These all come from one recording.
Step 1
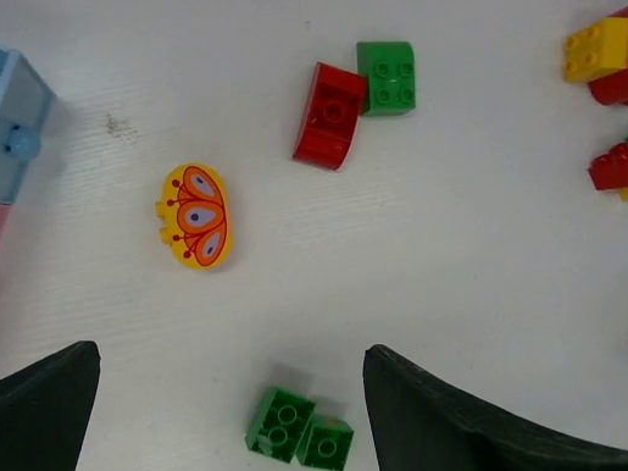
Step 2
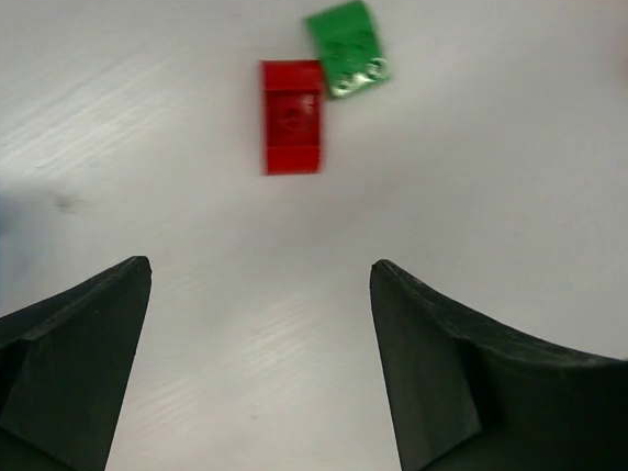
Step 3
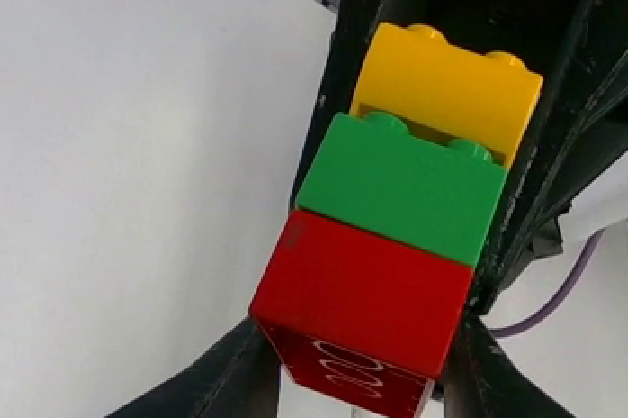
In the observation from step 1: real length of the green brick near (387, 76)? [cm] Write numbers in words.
five centimetres
